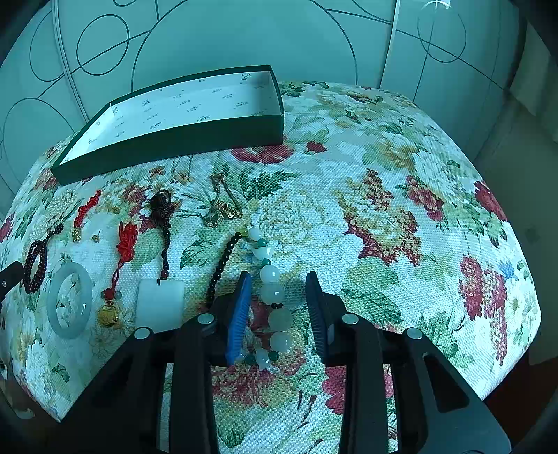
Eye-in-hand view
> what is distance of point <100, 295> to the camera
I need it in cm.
12
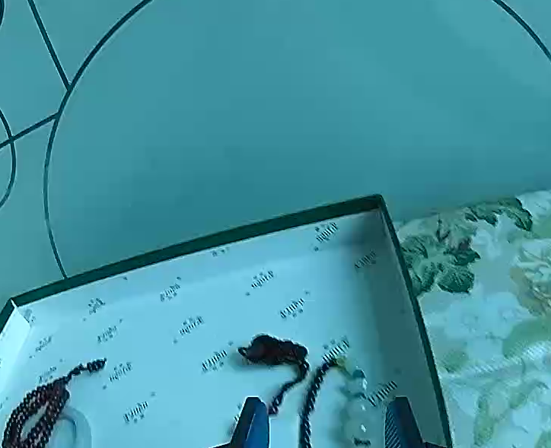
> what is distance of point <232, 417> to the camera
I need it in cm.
24
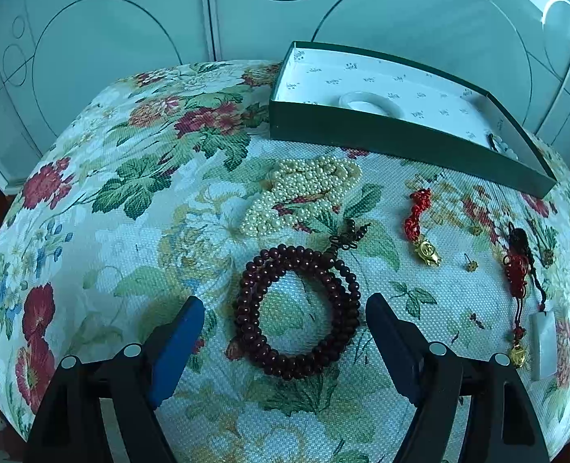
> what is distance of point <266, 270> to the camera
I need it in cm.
13
